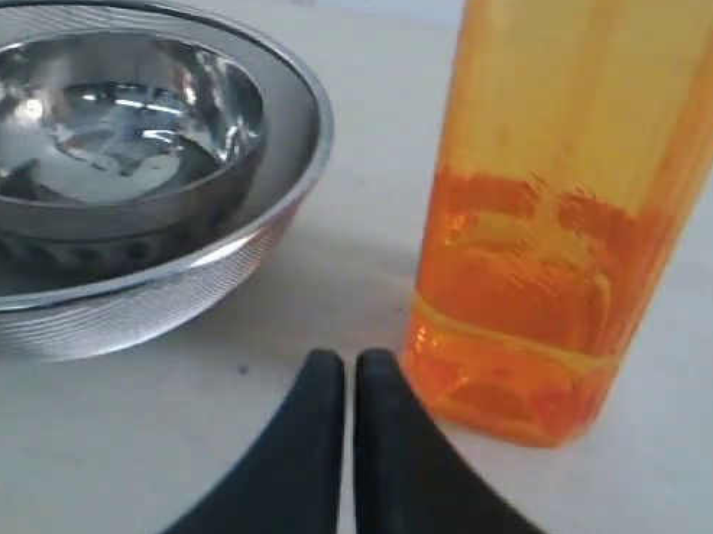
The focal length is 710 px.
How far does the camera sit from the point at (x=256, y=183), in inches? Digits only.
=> 11.4
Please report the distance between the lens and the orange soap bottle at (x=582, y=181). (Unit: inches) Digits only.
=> 7.6
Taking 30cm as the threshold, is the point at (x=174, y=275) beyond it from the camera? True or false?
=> False.
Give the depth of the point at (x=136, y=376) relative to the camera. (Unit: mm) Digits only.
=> 278
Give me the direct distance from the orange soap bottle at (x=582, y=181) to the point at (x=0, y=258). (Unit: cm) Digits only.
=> 24.0
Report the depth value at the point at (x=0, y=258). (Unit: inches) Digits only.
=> 12.0
